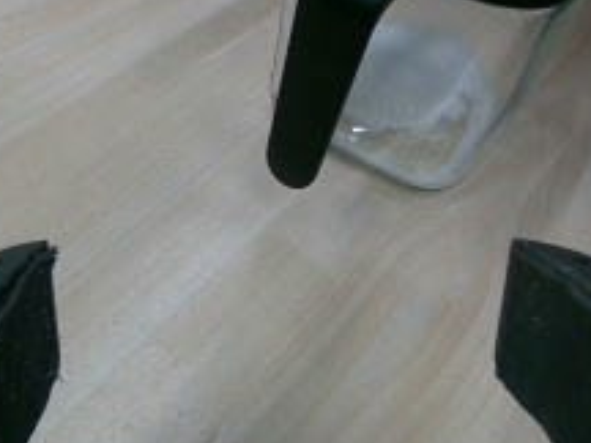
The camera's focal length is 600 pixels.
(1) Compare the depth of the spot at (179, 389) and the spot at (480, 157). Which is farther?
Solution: the spot at (480, 157)
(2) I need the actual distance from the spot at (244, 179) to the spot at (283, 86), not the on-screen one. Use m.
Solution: 0.048 m
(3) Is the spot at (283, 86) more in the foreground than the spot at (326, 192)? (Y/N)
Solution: Y
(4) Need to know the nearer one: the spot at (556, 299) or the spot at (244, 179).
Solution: the spot at (556, 299)
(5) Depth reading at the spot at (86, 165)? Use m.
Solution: 0.179 m
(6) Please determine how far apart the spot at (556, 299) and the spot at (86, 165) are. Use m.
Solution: 0.140 m
